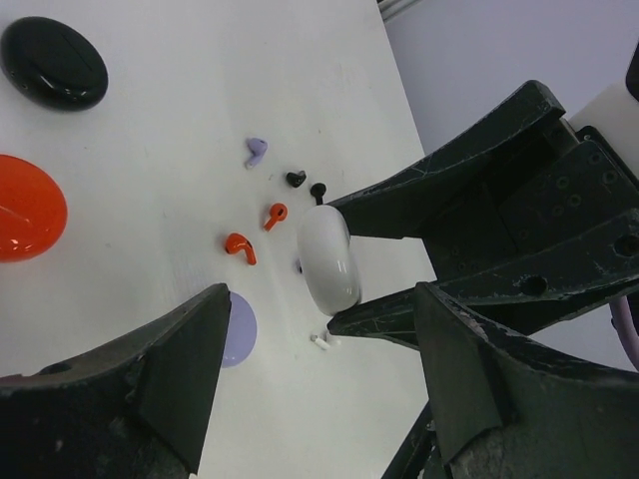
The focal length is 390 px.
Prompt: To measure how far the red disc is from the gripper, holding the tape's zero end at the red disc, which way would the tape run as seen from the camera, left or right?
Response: right

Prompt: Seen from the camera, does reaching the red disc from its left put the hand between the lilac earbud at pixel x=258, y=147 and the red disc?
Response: no

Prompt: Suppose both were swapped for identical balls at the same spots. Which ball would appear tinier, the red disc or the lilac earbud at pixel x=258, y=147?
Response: the lilac earbud

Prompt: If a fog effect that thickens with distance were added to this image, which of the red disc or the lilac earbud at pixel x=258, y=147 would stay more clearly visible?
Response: the red disc

